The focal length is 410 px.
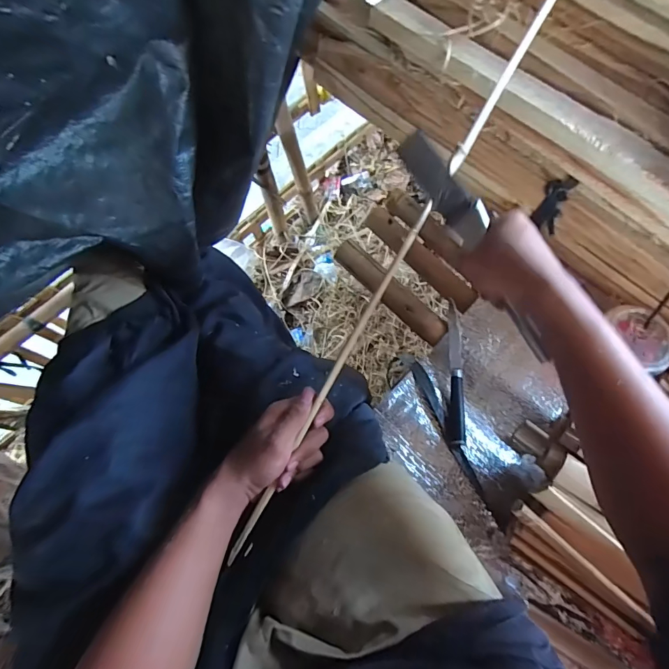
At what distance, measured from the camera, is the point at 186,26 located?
0.43m

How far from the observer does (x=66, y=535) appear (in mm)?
388

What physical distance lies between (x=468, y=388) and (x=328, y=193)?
36.11 inches

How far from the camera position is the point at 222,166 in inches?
20.81

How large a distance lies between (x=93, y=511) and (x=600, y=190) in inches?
29.26

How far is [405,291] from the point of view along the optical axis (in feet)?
2.18

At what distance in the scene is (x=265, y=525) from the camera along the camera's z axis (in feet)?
1.39

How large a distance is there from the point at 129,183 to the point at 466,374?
0.53 meters

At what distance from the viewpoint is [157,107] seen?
1.504 feet

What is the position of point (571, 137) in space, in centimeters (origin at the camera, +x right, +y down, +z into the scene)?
(30.5, -25.3, 52.8)

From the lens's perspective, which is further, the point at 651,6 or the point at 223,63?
the point at 651,6

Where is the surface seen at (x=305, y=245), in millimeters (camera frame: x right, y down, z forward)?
(-90, -277, 1277)

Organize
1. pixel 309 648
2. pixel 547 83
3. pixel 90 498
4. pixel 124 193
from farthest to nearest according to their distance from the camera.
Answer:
pixel 547 83, pixel 124 193, pixel 90 498, pixel 309 648

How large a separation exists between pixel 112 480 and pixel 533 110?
0.66 m

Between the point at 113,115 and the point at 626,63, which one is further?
the point at 626,63

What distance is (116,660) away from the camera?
12.56 inches

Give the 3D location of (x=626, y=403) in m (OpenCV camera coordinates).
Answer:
(0.224, 0.053, 0.315)

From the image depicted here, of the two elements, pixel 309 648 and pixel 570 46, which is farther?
pixel 570 46

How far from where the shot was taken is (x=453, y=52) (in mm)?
563

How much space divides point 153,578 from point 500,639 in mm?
312

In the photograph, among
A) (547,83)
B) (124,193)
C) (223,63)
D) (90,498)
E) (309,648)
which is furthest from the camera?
(547,83)

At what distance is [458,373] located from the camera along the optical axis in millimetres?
618

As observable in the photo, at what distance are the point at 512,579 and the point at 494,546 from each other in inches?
2.39
